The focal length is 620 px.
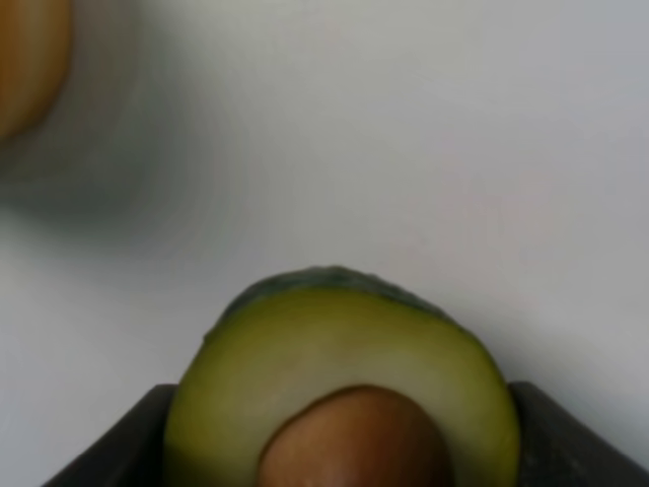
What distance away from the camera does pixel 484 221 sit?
0.449 ft

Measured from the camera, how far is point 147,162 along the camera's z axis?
0.140m

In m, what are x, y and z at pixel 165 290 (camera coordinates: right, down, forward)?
(-0.039, 0.011, 0.150)

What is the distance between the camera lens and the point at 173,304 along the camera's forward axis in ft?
0.495

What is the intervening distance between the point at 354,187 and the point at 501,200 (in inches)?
1.26

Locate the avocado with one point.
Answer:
[345,344]

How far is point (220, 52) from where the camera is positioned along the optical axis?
13.1 cm

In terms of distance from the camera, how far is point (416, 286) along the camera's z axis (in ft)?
0.468

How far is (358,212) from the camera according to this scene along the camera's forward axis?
13.9cm

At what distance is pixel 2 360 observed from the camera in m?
0.160

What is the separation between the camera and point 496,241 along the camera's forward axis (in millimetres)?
138

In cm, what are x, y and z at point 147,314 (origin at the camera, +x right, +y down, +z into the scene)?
(-4.4, 1.7, 15.2)

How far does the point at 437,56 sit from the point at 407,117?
0.013 meters

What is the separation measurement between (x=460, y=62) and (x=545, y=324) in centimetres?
6.2
